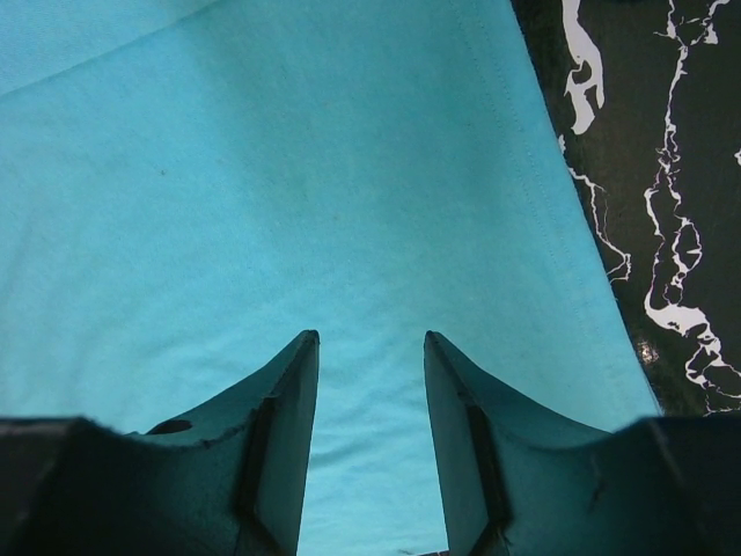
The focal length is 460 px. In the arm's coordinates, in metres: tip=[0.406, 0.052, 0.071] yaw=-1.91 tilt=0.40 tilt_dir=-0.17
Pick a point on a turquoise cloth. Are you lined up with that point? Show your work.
Turquoise cloth: pixel (235, 174)
Going straight down, the gripper lands at: (380, 264)
Gap right in the picture: about -0.059 m
Gap up in the picture: about 0.041 m
Picture right, in the arm's axes = (cos(yaw), sin(yaw)) = (cos(-1.91), sin(-1.91)) = (-0.333, -0.943)
Picture up, in the arm's axes = (-sin(yaw), cos(yaw)) = (0.943, -0.333)
Move = gap right * picture right + gap up * picture up = -0.059 * (-0.333, -0.943) + 0.041 * (0.943, -0.333) = (0.058, 0.042) m
Goal = tip + move = (0.406, 0.052) + (0.058, 0.042) = (0.464, 0.094) m
Length of the move = sqrt(0.058^2 + 0.042^2) = 0.072 m
Lined up (within 0.02 m)? 0.072 >= 0.02, so no
